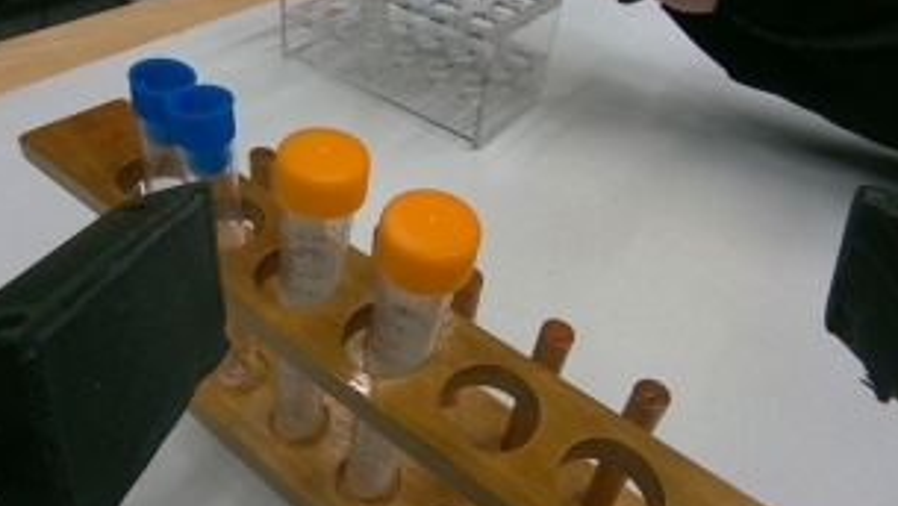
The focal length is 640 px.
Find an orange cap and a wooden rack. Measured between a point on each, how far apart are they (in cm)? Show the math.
Orange cap: pixel (319, 177), depth ≈ 13.7 cm
Wooden rack: pixel (528, 463), depth ≈ 13.4 cm
Gap across the image ≈ 7.4 cm
Depth gap = 13.7 - 13.4 = 0.3 cm
Total distance = √(gap across the image² + depth gap²) = √(7.4² + 0.3²) = 7.4 cm
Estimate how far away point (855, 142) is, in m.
0.429
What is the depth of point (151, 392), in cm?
7.1
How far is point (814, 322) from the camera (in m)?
0.294
